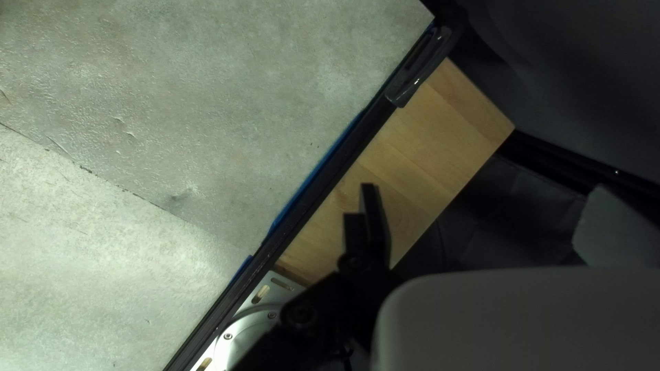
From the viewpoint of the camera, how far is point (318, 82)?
0.347 metres

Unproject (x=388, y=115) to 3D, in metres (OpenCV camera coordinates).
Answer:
(0.056, -0.068, 0.353)

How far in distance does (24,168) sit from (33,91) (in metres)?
0.070

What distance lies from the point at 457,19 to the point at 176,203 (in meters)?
0.311

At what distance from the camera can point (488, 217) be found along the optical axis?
3.998 ft

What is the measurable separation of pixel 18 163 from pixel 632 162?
1.772 feet

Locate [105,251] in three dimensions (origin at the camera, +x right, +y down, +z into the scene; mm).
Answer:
(-225, 66, 366)

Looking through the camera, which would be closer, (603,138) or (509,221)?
(603,138)

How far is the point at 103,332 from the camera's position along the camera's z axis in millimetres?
400

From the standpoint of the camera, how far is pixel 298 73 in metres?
0.340

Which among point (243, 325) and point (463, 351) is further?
point (243, 325)

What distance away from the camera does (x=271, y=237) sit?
0.384 metres

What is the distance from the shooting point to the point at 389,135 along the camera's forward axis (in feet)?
1.262

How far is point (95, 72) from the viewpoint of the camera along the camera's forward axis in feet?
1.007

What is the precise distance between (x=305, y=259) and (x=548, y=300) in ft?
1.176

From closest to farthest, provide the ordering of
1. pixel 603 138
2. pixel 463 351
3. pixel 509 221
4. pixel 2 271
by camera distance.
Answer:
1. pixel 463 351
2. pixel 603 138
3. pixel 2 271
4. pixel 509 221

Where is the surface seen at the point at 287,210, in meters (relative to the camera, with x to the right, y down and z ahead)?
(-0.045, 0.027, 0.387)

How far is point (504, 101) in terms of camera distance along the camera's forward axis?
381 millimetres

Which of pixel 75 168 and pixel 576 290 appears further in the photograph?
pixel 75 168

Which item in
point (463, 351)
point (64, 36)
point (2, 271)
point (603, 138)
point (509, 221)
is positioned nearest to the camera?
point (463, 351)

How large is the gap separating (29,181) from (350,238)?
34.4 centimetres

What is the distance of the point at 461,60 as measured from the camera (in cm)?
36.7

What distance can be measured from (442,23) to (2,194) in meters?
0.424
